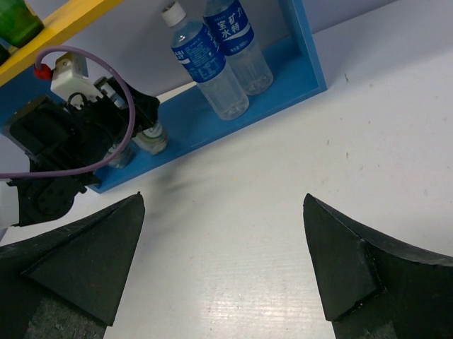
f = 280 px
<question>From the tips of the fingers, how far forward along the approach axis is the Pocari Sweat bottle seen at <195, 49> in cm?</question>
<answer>31.1 centimetres.</answer>
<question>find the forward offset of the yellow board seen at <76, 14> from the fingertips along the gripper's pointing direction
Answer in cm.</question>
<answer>31.1 centimetres.</answer>
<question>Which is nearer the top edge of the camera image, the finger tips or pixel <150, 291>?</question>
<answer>The finger tips.</answer>
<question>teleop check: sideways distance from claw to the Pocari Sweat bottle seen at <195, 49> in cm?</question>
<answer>5.1 centimetres to the left.</answer>
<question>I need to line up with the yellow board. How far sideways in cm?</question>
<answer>20.6 centimetres to the left.</answer>
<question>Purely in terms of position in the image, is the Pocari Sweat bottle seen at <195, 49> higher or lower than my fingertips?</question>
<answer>Higher.</answer>
